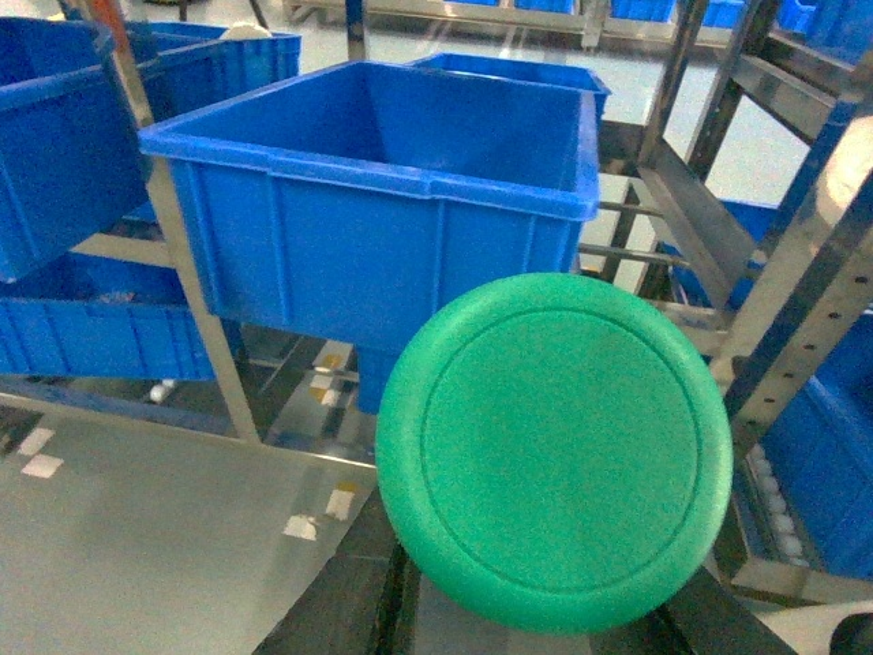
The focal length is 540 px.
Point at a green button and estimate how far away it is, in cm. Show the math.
Position in the image: (553, 452)
Edge pixels: (384, 397), (724, 510)
Size in the image = √((724 - 384)² + (510 - 397)²) = 358 px
Real size ≈ 4.1 cm
Depth = focal length · real size / size in the image = 540 · 4.1 / 358 = 6.2 cm
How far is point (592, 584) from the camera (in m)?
0.062
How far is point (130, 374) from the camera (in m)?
1.003
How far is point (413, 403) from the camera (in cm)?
6.3
